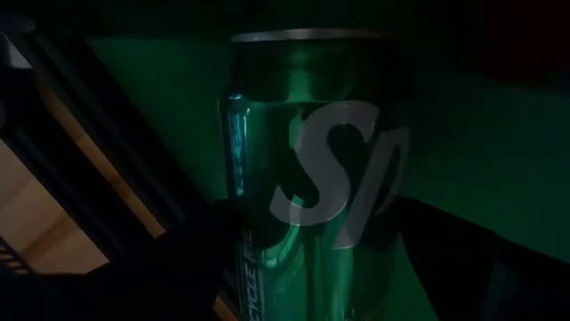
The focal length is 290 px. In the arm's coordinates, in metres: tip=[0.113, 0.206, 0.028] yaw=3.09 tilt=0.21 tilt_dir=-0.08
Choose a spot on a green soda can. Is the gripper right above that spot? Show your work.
Green soda can: at (311, 169)
Where the gripper would land: (313, 213)
Gap right in the image ≈ 0.001 m
Gap up in the image ≈ 0.025 m
Image right, in the arm's axes = (cos(yaw), sin(yaw)) = (cos(3.09), sin(3.09)) = (-0.999, 0.052)
Image up, in the arm's axes = (-sin(yaw), cos(yaw)) = (-0.052, -0.999)
Move = gap right * image right + gap up * image up = 0.001 * (-0.999, 0.052) + 0.025 * (-0.052, -0.999) = (-0.002, -0.025) m
Target = tip + move = (0.113, 0.206) + (-0.002, -0.025) = (0.111, 0.181) m
Length of the move = sqrt((-0.002)^2 + (-0.025)^2) = 0.025 m
Lined up (within 0.02 m)? 0.025 >= 0.02, so no
